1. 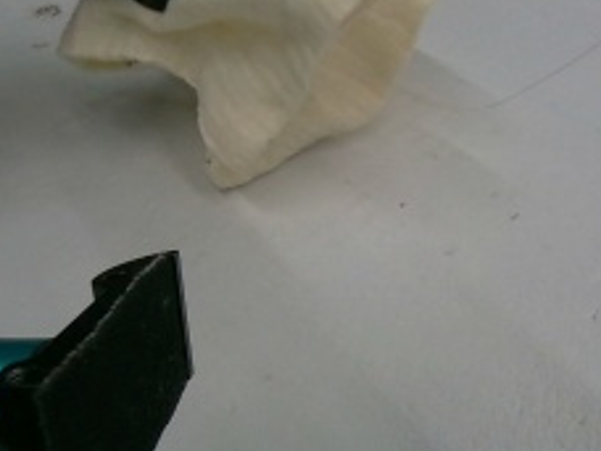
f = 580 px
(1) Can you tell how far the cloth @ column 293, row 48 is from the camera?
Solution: 22.6 cm.
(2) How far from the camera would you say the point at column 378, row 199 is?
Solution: 23.3 cm.
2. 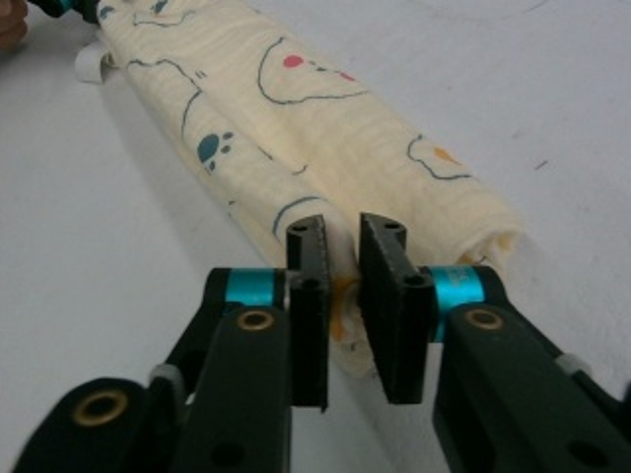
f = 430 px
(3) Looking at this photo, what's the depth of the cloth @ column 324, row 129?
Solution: 14.7 cm.
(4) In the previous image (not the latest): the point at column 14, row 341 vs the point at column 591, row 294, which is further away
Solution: The point at column 591, row 294.
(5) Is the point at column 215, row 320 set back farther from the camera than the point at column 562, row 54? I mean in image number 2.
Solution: No.
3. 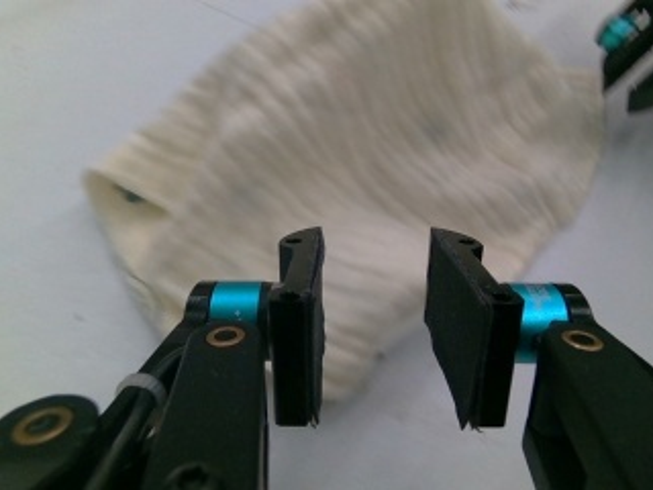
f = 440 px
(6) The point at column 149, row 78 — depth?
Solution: 24.4 cm.
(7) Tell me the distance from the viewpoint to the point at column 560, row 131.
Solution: 23.9 cm.
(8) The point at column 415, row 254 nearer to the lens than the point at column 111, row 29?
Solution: Yes.
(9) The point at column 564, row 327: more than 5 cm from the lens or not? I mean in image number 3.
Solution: Yes.
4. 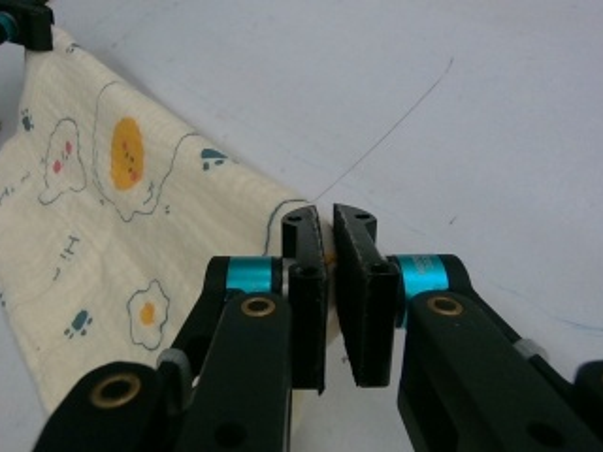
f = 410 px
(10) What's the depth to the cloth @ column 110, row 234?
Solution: 22.2 cm.
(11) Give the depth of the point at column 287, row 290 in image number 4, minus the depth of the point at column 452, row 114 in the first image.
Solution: -19.1 cm.
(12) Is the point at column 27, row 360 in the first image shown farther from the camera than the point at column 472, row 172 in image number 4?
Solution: No.
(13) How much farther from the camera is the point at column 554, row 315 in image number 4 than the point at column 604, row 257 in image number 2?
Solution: 2.7 cm.
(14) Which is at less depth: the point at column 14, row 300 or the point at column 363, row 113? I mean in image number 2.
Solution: The point at column 363, row 113.
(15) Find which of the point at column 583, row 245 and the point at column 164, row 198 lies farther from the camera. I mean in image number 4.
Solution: The point at column 164, row 198.
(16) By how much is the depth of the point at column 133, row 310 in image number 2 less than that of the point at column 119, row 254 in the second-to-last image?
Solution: 2.3 cm.
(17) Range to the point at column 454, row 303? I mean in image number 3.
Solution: 8.9 cm.
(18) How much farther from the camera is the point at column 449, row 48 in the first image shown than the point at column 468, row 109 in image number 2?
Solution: 16.7 cm.
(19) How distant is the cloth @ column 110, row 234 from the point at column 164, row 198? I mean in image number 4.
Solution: 5.3 cm.
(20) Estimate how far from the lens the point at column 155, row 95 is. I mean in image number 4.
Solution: 28.8 cm.
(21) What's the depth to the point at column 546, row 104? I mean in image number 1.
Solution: 27.0 cm.
